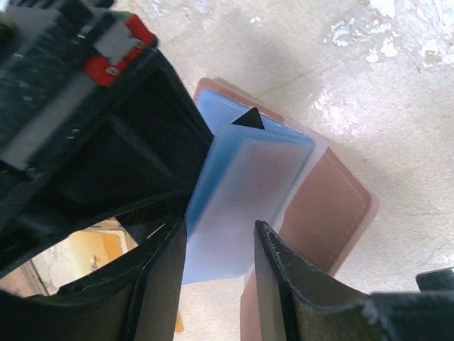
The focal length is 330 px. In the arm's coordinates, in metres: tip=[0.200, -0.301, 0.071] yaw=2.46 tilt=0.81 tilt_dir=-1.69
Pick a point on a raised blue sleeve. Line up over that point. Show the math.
Raised blue sleeve: pixel (243, 186)
Where the gripper would land: (234, 219)
Error right in the image ≈ 0.005 m
Error up in the image ≈ 0.017 m
Image right, in the arm's axes = (cos(yaw), sin(yaw)) = (cos(2.46), sin(2.46)) = (-0.777, 0.630)
Image up, in the arm's axes = (-sin(yaw), cos(yaw)) = (-0.630, -0.777)
Move = error right × image right + error up × image up = 0.005 × (-0.777, 0.630) + 0.017 × (-0.630, -0.777) = (-0.015, -0.010) m
Target = tip + move = (0.200, -0.301) + (-0.015, -0.010) = (0.185, -0.311) m
Distance to move = √((-0.015)² + (-0.010)²) = 0.018 m
Already lined up (within 0.02 m)? 0.018 < 0.02, so yes
